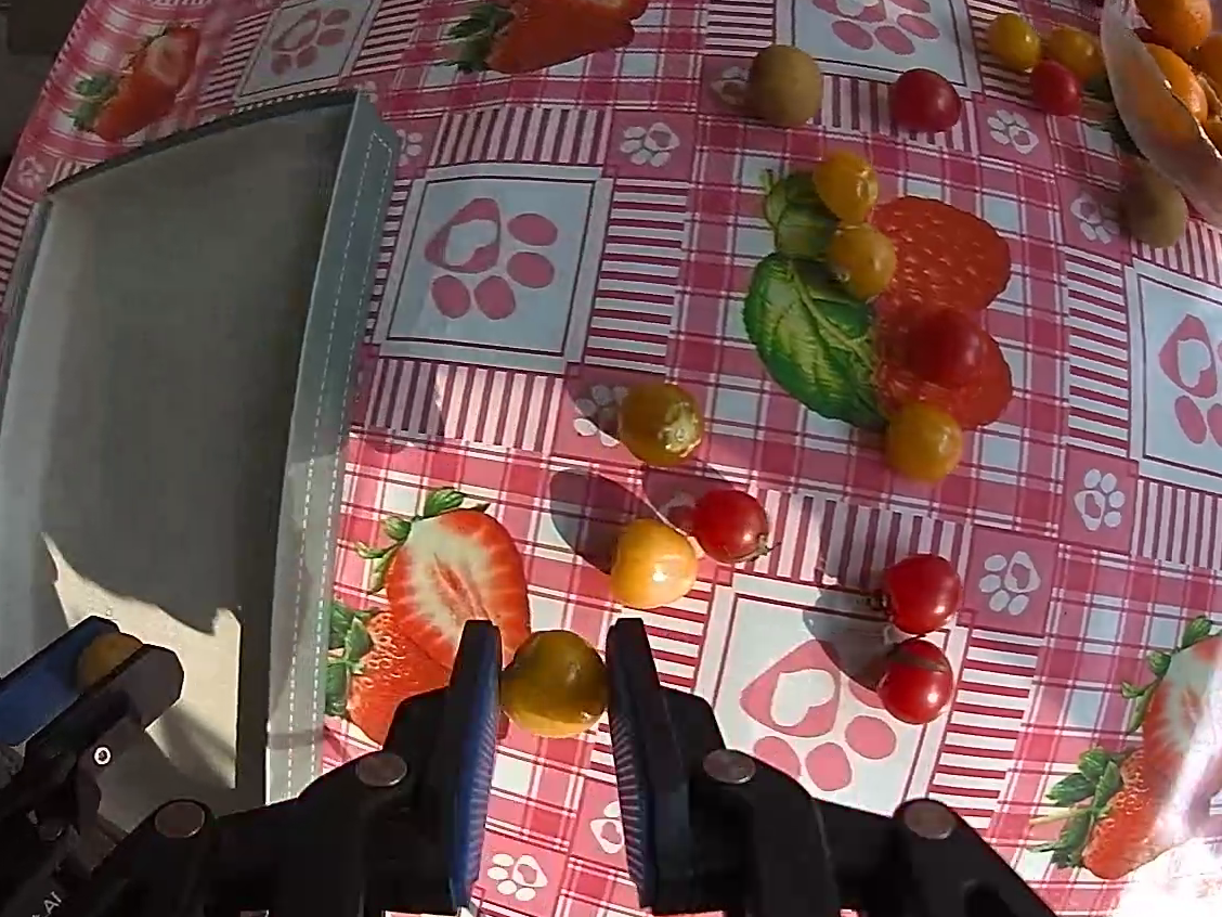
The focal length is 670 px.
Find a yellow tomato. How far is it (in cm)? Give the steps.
Pixel: (652, 573)
Edge pixels: (613, 557), (696, 574)
Size in the image = sqrt((696 - 613)^2 + (574 - 557)^2) = 85 px
True size ≈ 2.3 cm
Distance from the camera = focal length * true size / size in the image = 670 * 2.3 / 85 = 18.1 cm
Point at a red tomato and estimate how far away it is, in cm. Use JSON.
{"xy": [923, 588], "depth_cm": 15.2}
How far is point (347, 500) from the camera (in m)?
0.222
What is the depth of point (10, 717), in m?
0.137
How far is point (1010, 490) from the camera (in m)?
0.160
